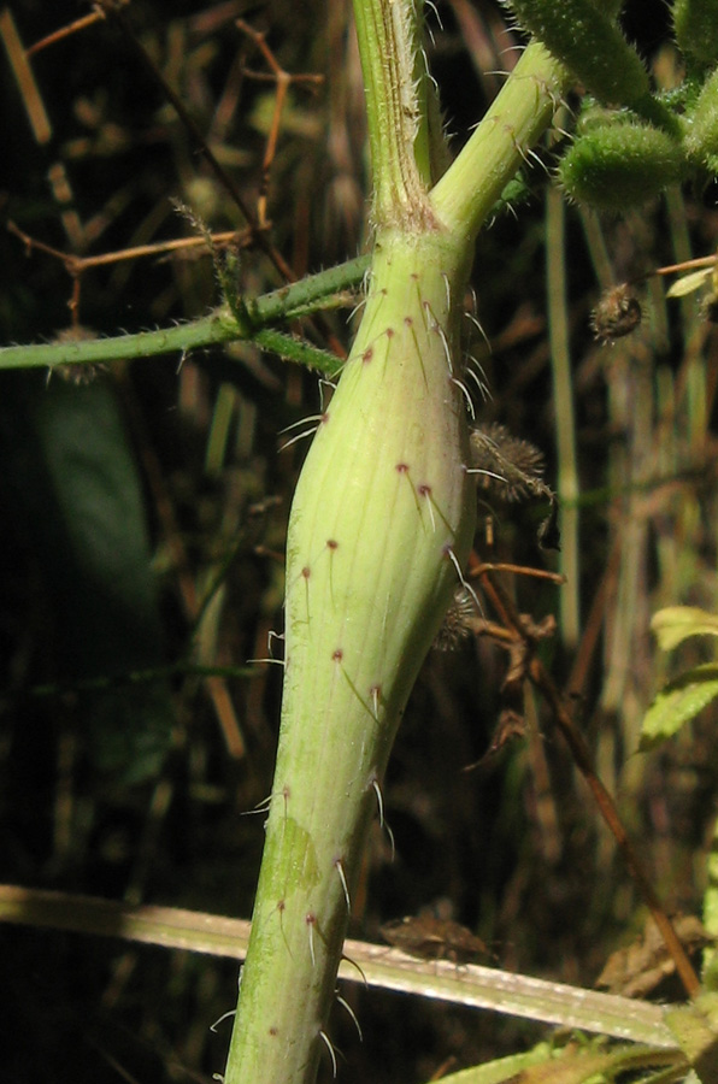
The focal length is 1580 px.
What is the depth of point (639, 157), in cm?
8.6
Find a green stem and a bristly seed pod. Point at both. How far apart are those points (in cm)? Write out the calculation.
Green stem: pixel (499, 141), depth ~ 9.0 cm
Bristly seed pod: pixel (506, 464), depth ~ 9.6 cm
Offset in the image plane ~ 1.8 cm
Depth offset = 9.6 - 9.0 = 0.6 cm
Straight-line distance = sqrt(offset in the image plane**2 + depth offset**2) = sqrt(1.8**2 + 0.6**2) = 1.9 cm
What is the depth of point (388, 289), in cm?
8.9
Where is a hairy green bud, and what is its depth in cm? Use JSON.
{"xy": [621, 165], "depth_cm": 8.6}
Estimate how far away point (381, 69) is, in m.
0.090
